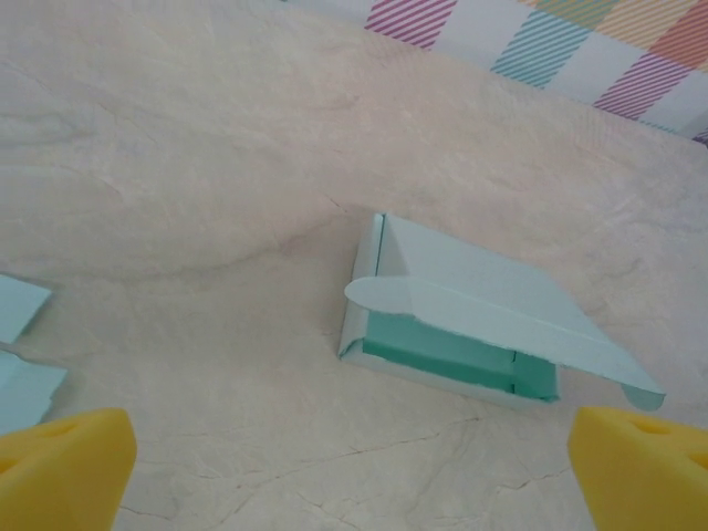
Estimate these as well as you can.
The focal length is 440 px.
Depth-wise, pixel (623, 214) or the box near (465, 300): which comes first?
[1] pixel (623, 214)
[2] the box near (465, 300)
[2] the box near (465, 300)
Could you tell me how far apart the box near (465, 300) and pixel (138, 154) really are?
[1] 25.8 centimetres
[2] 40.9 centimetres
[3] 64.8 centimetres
[1] 25.8 centimetres
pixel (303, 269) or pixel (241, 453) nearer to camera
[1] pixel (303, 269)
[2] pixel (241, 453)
[2] pixel (241, 453)
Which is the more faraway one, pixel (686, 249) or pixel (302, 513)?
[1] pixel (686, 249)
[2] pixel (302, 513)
[1] pixel (686, 249)
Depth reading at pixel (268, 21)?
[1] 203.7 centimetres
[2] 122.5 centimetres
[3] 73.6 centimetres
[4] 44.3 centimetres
[4] 44.3 centimetres
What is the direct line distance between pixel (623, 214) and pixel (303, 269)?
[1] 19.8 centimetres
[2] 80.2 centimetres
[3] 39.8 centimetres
[3] 39.8 centimetres
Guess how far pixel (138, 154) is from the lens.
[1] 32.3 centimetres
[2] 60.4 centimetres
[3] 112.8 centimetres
[1] 32.3 centimetres
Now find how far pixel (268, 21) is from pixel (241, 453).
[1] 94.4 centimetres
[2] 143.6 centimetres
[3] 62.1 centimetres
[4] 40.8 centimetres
[4] 40.8 centimetres
